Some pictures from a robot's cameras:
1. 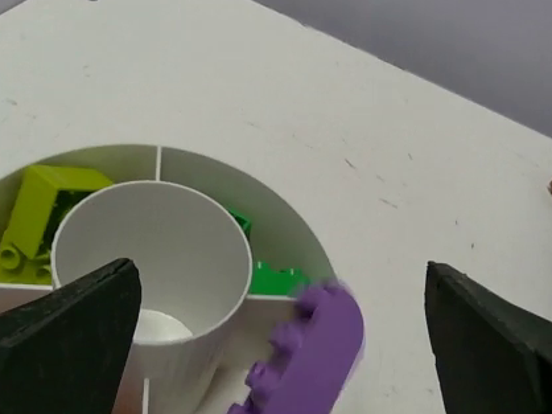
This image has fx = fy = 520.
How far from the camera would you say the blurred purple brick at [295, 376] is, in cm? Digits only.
17.2

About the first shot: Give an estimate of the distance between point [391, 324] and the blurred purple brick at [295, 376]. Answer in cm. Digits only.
15.8

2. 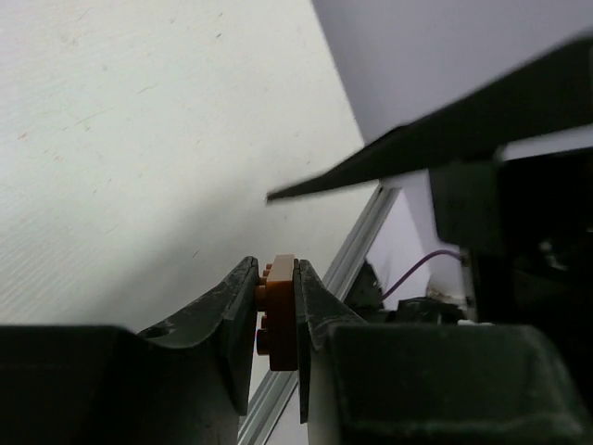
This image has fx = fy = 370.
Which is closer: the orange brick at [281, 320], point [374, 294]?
orange brick at [281, 320]

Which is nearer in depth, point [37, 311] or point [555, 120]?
point [555, 120]

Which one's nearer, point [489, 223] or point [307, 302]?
point [307, 302]

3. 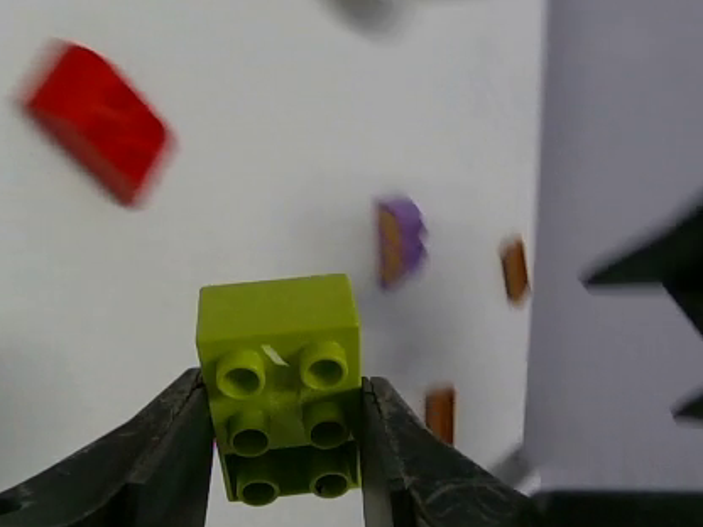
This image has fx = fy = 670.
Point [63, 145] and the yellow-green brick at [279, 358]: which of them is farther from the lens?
point [63, 145]

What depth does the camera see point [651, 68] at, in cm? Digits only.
75.0

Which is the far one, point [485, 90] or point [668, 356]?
point [668, 356]

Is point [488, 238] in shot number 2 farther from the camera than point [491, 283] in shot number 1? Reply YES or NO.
NO.

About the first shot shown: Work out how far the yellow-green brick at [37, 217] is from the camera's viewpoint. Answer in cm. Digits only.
20.3

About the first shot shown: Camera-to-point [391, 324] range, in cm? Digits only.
31.5

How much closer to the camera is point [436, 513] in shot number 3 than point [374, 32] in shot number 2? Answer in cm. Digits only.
44.0

